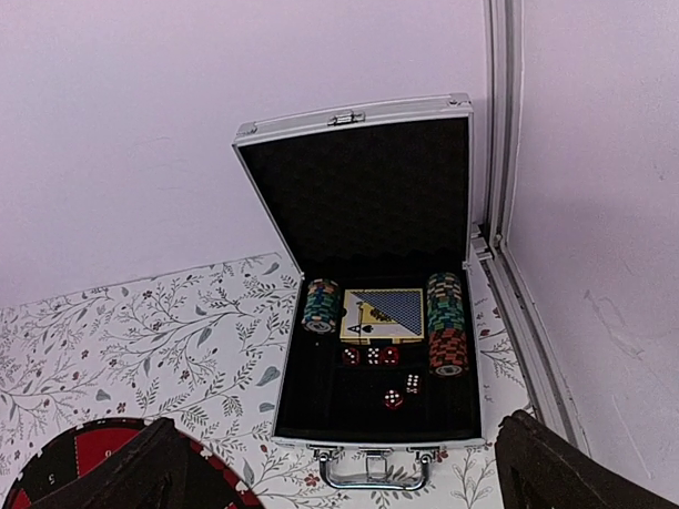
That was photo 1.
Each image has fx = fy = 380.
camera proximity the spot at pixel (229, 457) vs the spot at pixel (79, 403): spot at pixel (229, 457)
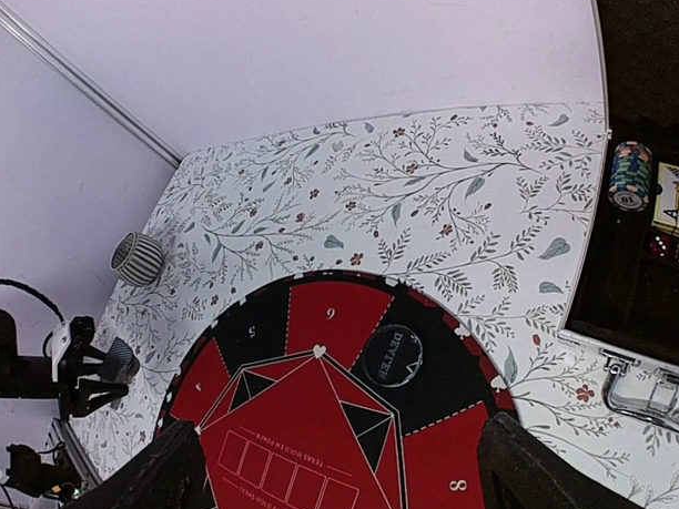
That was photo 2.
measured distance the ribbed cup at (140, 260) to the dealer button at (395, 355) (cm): 50
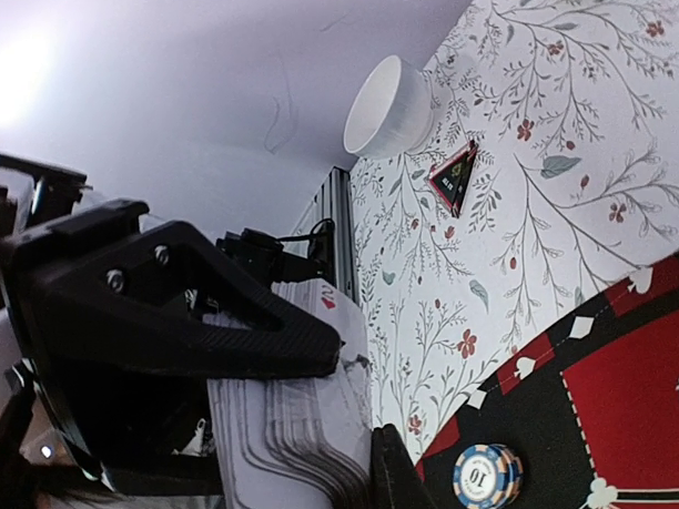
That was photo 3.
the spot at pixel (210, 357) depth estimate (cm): 8
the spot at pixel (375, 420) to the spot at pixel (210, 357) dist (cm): 27
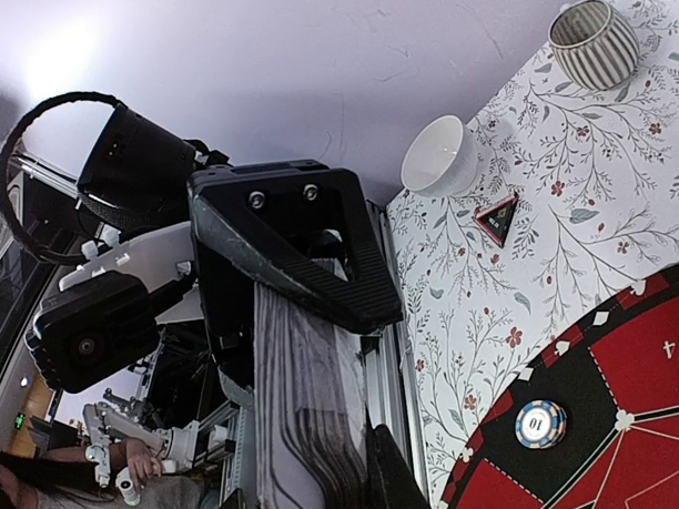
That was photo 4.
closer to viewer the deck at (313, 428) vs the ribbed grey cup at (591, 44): deck
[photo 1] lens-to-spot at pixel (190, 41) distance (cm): 32
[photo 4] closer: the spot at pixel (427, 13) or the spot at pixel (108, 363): spot at pixel (108, 363)
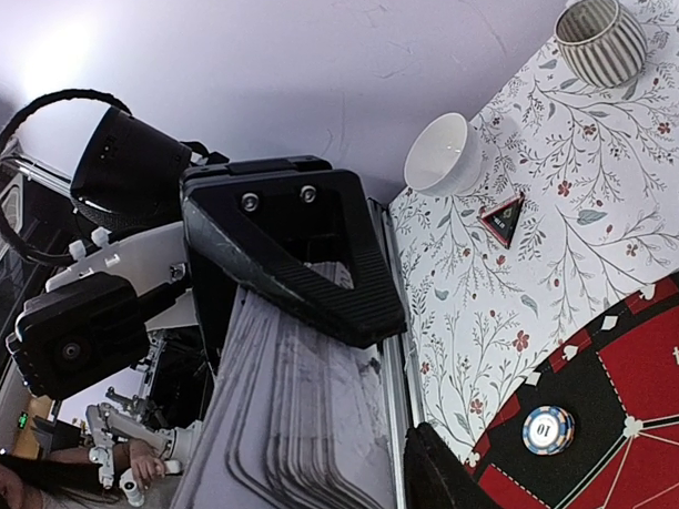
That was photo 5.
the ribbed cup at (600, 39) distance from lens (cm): 26
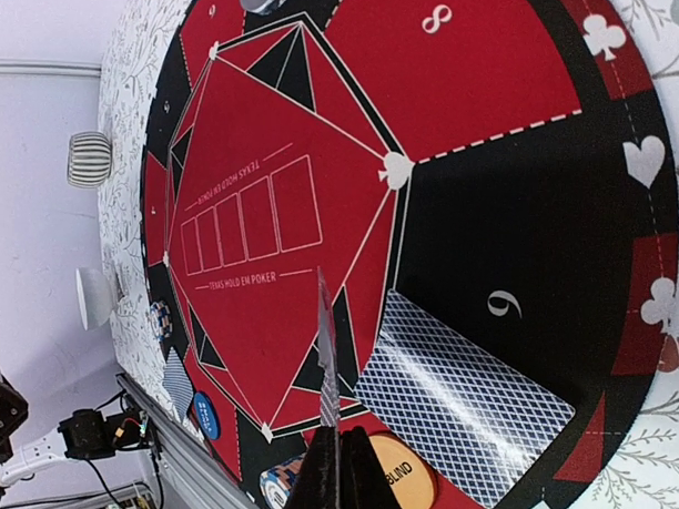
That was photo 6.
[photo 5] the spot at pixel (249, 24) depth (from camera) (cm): 49
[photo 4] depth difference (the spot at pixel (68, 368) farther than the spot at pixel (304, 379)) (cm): 3
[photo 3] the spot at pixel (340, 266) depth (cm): 47
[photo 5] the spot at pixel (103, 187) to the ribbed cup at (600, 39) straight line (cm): 42
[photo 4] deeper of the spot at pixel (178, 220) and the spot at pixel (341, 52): spot at pixel (341, 52)
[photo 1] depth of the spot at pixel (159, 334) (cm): 49
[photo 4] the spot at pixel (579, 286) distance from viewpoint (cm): 29
